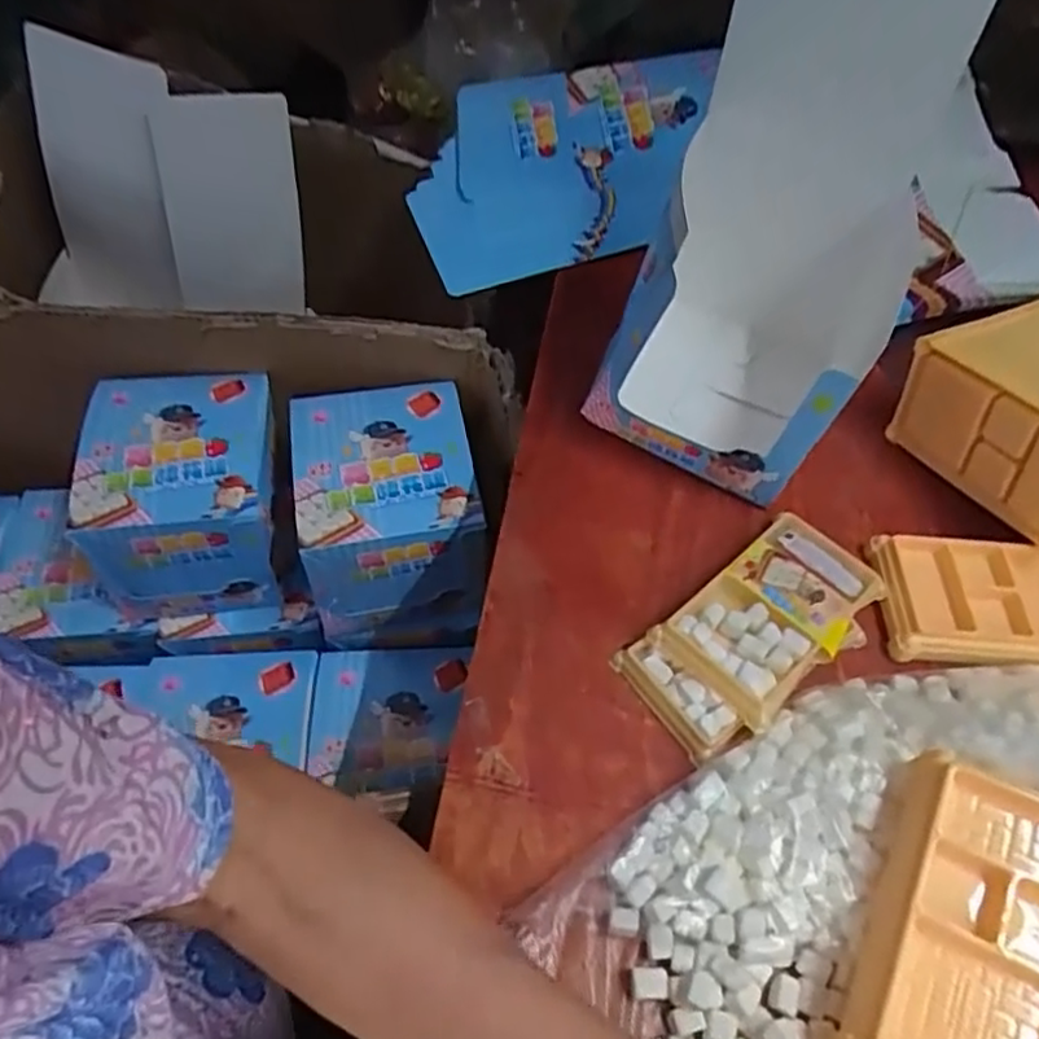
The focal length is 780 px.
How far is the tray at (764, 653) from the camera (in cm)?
45.3
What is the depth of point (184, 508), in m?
0.622
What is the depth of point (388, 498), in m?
0.624
